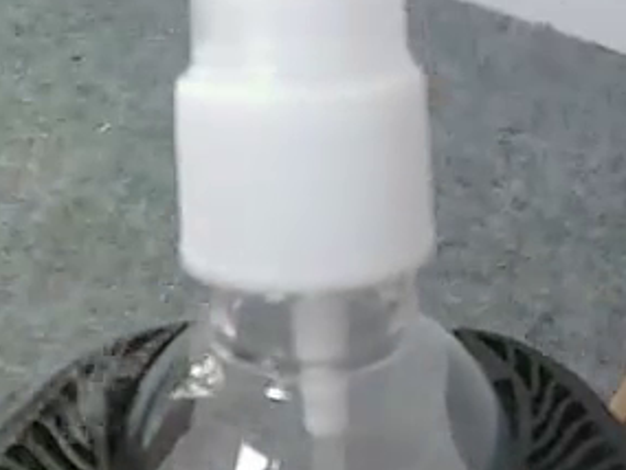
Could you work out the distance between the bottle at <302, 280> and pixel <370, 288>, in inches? 0.3 inches or so.
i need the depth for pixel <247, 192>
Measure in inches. I'd estimate 3.8 inches.
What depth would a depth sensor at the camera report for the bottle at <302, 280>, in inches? About 3.9 inches.
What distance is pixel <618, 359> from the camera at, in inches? Around 17.1 inches.
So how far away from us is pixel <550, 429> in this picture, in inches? I'd estimate 4.4 inches.
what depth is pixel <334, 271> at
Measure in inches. I'd estimate 3.9 inches.
